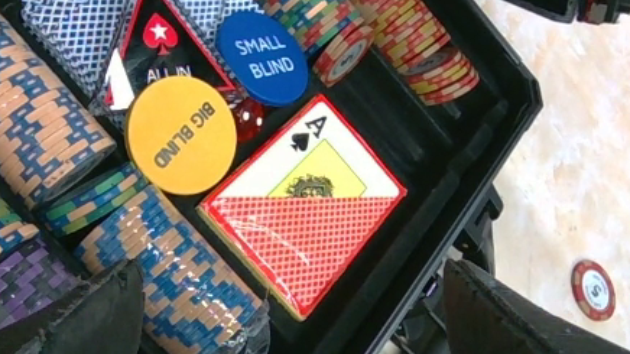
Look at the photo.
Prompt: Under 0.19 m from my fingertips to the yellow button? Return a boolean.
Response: True

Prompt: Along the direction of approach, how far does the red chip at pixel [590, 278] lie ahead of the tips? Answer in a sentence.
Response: I'd say 0.141 m.

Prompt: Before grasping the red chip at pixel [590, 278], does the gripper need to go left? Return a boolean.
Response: False

